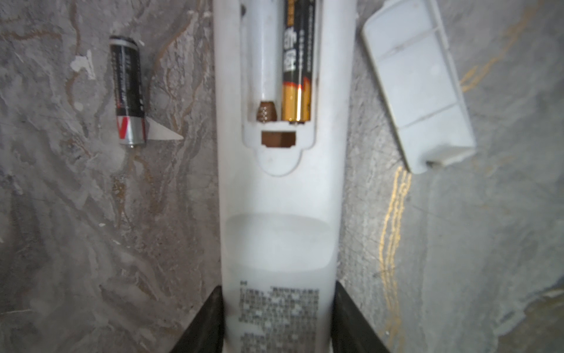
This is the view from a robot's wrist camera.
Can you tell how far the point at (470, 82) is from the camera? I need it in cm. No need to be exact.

8

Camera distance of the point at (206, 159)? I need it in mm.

95

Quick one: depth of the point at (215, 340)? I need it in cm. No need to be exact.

8

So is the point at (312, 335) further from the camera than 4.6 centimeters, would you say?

Yep

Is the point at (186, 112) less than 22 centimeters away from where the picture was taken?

Yep

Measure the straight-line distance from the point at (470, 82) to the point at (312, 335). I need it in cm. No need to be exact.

11

